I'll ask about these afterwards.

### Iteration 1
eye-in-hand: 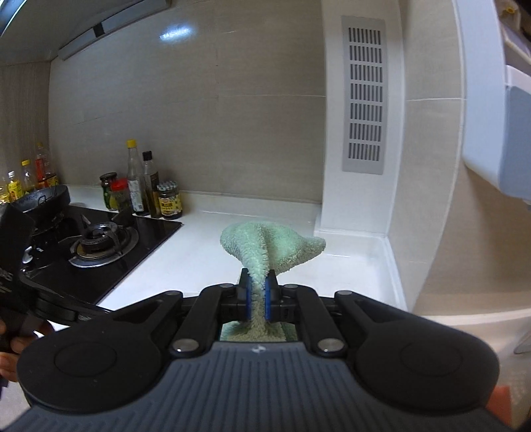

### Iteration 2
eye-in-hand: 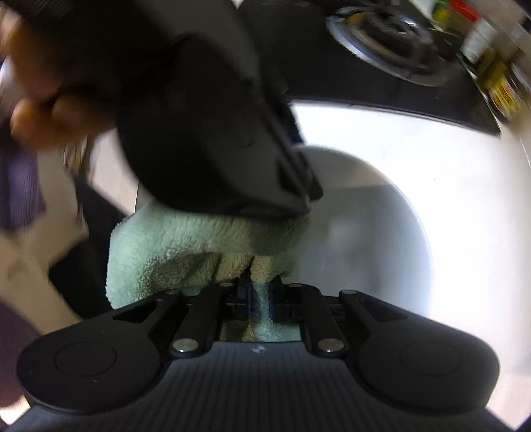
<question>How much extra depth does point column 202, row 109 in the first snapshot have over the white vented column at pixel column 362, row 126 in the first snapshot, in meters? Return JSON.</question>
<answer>{"result_m": 0.211}</answer>
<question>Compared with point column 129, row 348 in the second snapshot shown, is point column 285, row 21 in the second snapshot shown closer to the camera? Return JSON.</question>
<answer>{"result": false}</answer>
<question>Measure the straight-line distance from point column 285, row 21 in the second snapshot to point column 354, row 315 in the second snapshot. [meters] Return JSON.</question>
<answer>{"result_m": 0.343}</answer>
